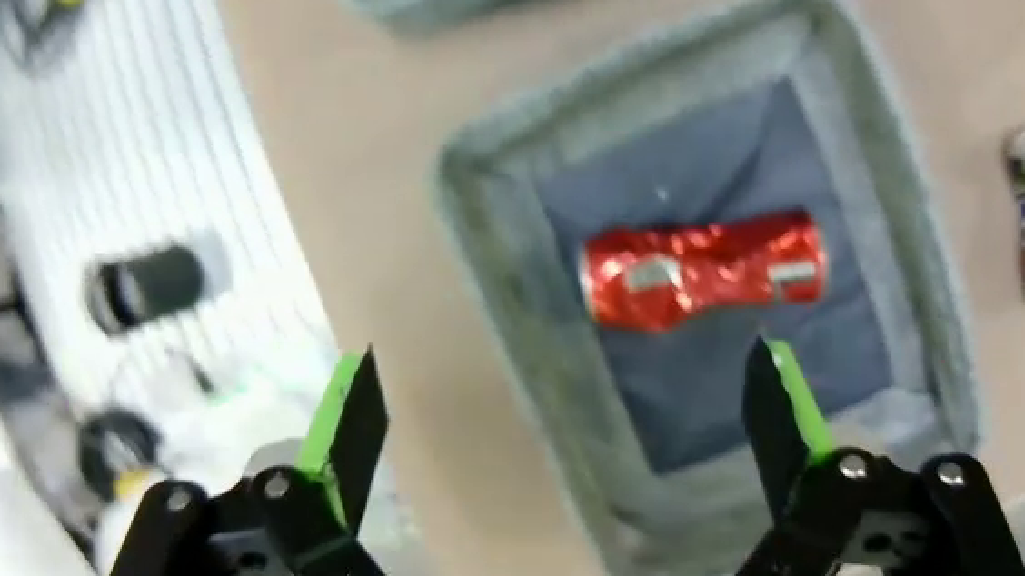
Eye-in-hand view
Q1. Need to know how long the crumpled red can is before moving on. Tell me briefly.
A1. The longest measurement of the crumpled red can is around 12.7 centimeters.

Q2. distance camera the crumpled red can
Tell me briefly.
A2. Relative to the camera, the crumpled red can sits at a depth of 32.5 centimeters.

